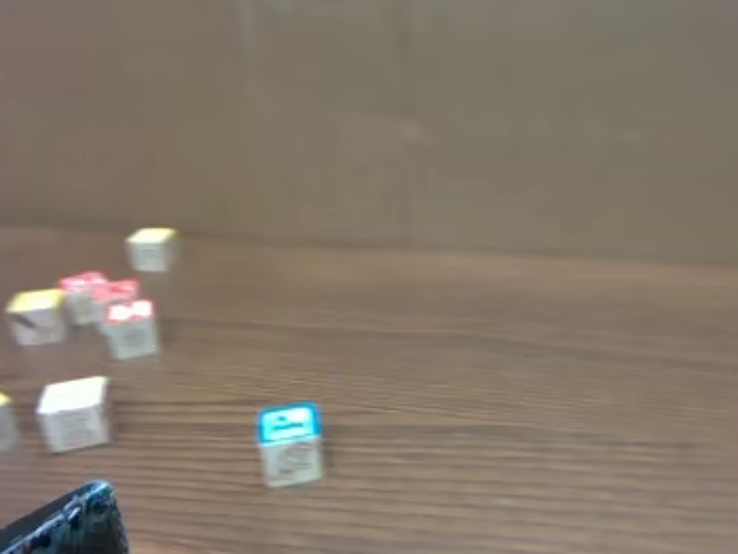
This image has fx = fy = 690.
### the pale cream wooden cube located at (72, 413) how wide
0.03m.

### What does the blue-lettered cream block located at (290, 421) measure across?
0.03m.

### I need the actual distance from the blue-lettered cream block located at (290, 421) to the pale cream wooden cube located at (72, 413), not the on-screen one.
0.13m.

